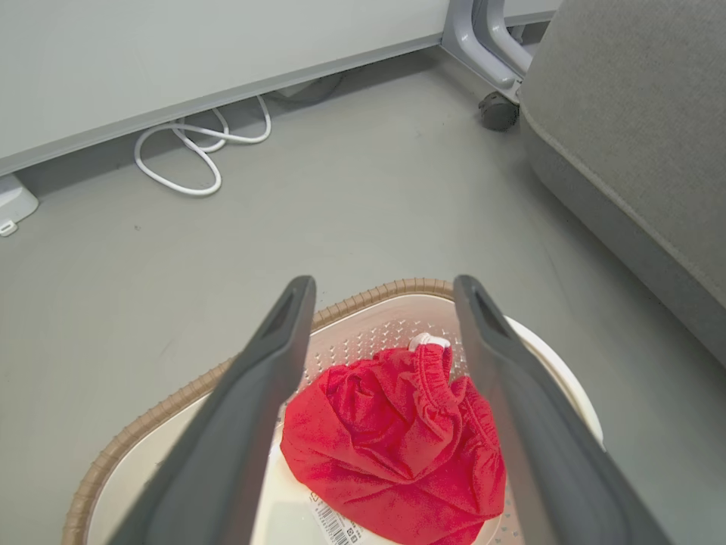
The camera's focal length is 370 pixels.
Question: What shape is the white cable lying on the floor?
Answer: Loose, tangled loops

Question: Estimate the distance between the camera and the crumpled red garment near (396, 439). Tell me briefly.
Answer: 30 cm, roughly.

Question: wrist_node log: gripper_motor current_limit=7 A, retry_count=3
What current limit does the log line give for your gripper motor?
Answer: The log line gives a current limit of 7 A.

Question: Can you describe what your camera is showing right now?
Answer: My two gripper fingers are above a cream basket holding a crumpled red cloth item, on a grey floor with a white cable and a grey upholstered piece of furniture nearby.

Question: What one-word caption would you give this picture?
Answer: Laundry

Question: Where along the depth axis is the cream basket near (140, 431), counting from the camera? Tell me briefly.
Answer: It's roughly 23 cm from the lens.

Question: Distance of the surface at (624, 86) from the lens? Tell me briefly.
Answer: The camera is 32 cm from the surface at (624, 86).

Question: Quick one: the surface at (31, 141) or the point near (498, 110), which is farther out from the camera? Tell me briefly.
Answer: The point near (498, 110), I'd say.

